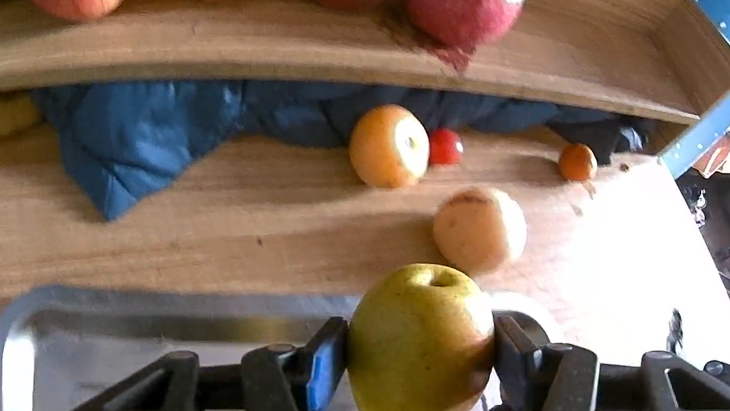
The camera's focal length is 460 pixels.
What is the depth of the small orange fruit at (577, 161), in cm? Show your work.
True size: about 2.9 cm
Opposite edges: (577, 143), (577, 181)
Size in the image = 181 - 143 = 38 px
Depth = focal length * true size / size in the image = 460 * 2.9 / 38 = 35.1 cm
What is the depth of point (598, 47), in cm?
34.0
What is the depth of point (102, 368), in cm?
16.2
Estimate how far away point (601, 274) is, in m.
0.309
